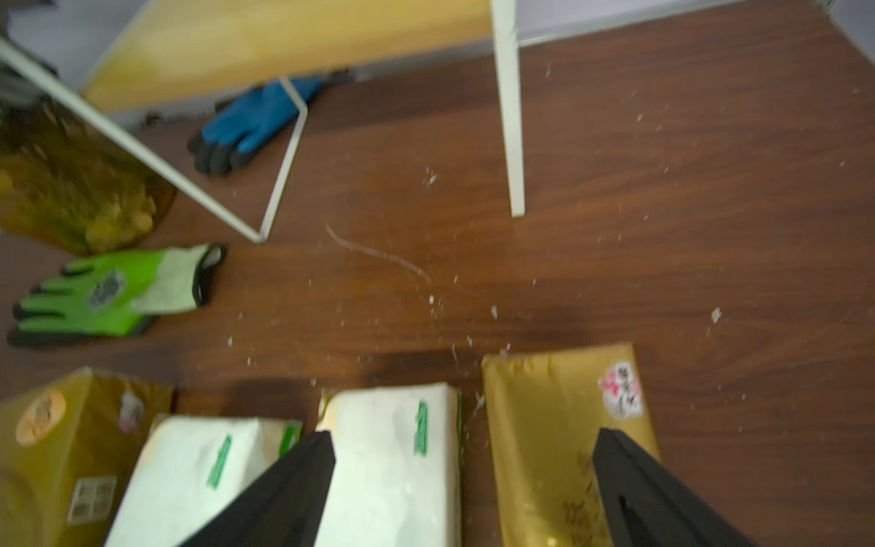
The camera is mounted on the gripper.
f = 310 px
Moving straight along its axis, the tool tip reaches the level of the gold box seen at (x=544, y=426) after 4 cm.
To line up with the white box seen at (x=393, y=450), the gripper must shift left.
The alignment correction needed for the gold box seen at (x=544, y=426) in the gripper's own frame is 4 cm right and 4 cm down.
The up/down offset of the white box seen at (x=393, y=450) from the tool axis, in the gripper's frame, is 8 cm down.
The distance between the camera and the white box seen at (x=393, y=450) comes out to 18 cm.
